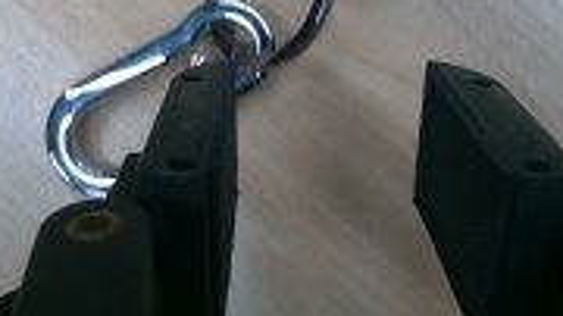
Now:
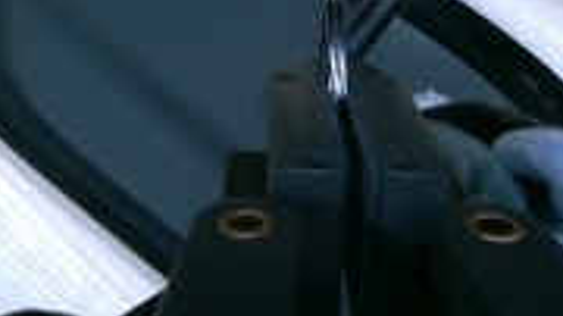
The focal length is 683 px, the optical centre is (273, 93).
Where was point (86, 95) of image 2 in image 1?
out of view
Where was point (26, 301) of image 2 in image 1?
out of view
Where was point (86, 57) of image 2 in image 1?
out of view
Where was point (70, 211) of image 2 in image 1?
out of view
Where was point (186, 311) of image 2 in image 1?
on the gripper
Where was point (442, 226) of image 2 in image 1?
on the gripper
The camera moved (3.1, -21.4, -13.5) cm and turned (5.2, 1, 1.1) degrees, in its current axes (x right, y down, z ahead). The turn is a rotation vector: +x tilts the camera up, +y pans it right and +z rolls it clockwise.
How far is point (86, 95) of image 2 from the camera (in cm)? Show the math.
Same point in image 1: out of view, so can't triangulate
Depth by eye ~ 29.9 cm
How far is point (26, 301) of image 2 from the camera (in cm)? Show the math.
Same point in image 1: out of view, so can't triangulate
Depth by eye ~ 29.0 cm
